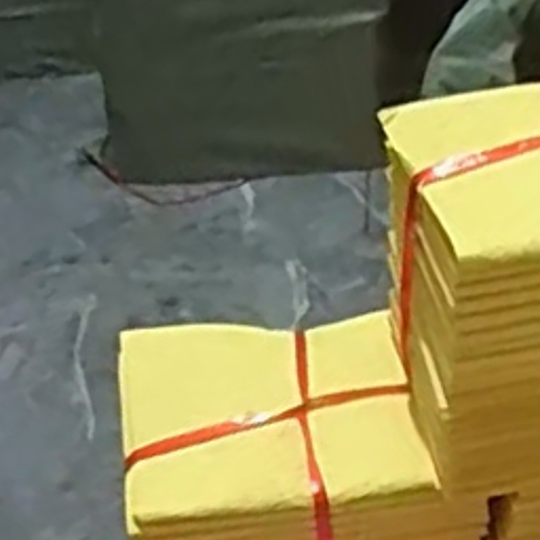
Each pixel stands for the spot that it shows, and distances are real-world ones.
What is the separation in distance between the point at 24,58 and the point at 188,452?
206.0 cm

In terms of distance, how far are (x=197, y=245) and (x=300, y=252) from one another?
0.19 meters

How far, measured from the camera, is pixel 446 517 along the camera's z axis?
20.75 inches

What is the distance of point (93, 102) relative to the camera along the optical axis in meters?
2.34

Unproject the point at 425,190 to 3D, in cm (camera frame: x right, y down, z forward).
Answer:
(6.0, -3.0, 46.0)

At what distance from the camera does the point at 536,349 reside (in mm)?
448

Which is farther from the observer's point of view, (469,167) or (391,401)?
(391,401)

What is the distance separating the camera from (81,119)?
7.640 feet

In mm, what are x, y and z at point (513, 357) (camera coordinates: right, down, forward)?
(94, 33, 449)

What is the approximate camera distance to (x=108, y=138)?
7.571 feet

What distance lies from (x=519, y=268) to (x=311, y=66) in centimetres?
172.8

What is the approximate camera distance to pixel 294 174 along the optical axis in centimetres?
217.1

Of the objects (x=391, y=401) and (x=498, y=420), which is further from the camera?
(x=391, y=401)

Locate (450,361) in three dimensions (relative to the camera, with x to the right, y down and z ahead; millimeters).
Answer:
(69, 35, 447)

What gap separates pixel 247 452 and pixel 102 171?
179.2 centimetres

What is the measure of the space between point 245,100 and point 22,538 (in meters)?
0.93

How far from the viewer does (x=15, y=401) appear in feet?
6.08

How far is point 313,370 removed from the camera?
0.56 metres

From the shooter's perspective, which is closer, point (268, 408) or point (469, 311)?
point (469, 311)

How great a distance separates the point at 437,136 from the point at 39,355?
4.934ft

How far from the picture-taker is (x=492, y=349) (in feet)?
1.46
